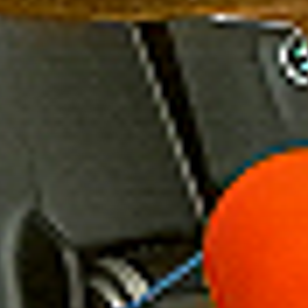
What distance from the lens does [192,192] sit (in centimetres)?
65.2

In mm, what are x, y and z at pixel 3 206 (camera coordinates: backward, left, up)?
(-503, 119, -41)

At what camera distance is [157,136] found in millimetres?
664

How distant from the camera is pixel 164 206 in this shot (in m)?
0.635

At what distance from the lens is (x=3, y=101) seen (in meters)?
0.531

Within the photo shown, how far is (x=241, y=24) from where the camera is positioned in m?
0.747

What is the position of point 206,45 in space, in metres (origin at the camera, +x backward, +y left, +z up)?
(-0.704, -0.058, 0.122)

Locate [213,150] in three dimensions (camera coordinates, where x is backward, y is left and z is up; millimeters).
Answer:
(-658, -61, 5)

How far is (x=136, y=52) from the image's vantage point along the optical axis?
70.0 cm

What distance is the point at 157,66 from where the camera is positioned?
2.277ft

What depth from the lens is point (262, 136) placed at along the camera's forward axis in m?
0.706

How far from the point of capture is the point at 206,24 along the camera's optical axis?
2.349ft
